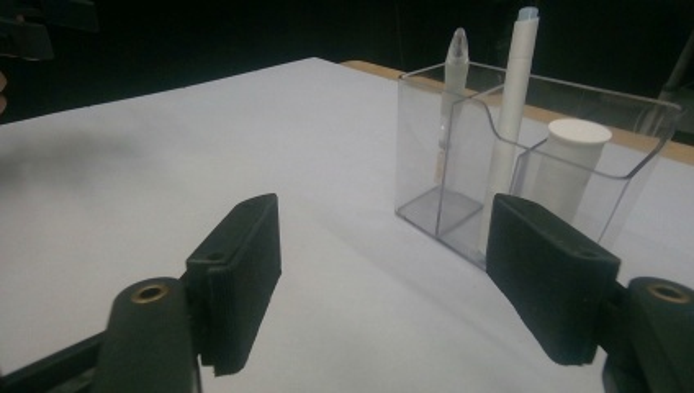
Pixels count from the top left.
1. How far do you reckon the spot at column 27, row 231 is from the matt white cylinder at pixel column 573, row 159?
0.360 metres.
2. How far do you reckon the spot at column 418, row 198 is from the spot at column 329, row 169?
0.111 metres.
3. How far do you reckon the spot at column 377, row 169 is from the spot at column 454, row 154?
0.130 metres.
4. How far do you reckon the spot at column 306, row 354 is from the spot at column 331, row 349?
0.012 metres.
5. Tell me which of the matt white cylinder at pixel column 573, row 159 and the spot at column 329, row 169 sits nearer to the lens.
The matt white cylinder at pixel column 573, row 159.
6. Please report the distance between the lens and the spot at column 377, row 169.
0.325 metres.
7. Can you tell how far the spot at column 418, row 198 is from the camera?
0.240 metres.
